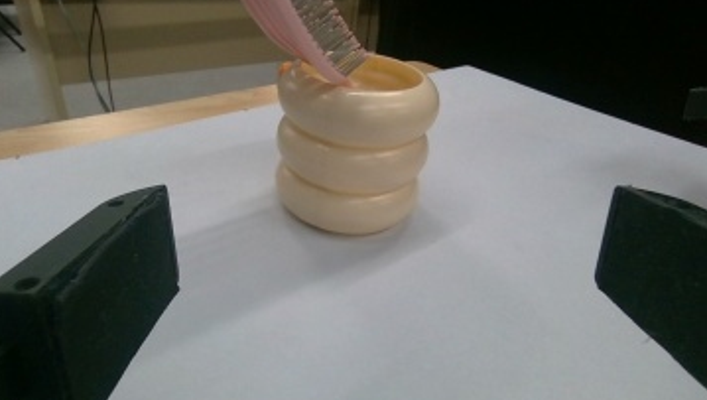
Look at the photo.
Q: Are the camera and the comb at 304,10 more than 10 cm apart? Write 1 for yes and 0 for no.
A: 1
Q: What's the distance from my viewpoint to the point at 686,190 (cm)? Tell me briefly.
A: Somewhere near 40.1 cm.
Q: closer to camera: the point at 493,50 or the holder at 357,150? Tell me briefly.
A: The holder at 357,150 is closer.
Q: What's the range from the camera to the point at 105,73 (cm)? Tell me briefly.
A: 136.0 cm.
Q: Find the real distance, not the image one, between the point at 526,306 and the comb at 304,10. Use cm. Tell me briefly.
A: About 20.7 cm, straight-line.
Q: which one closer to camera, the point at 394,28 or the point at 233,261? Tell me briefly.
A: the point at 233,261
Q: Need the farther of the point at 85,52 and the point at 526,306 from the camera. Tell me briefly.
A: The more distant is the point at 85,52.
